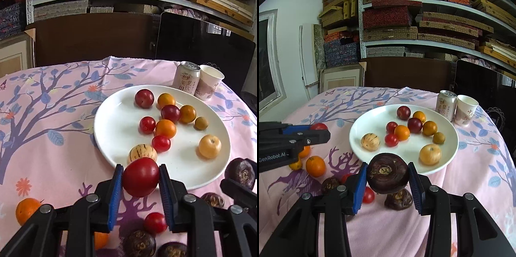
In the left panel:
From the paper cup at 209,82, how far is the white plate at 115,106?
(a) 244mm (b) 452mm
Answer:
(a) 244mm
Of the small tomato at 156,222 and point 66,133, which sits deeper in the scene?
(a) point 66,133 (b) the small tomato at 156,222
Answer:
(a) point 66,133
How far off is the white plate at 115,106 from whoever took this picture?
(a) 2429mm (b) 613mm (c) 1220mm (d) 308mm
Answer:
(d) 308mm
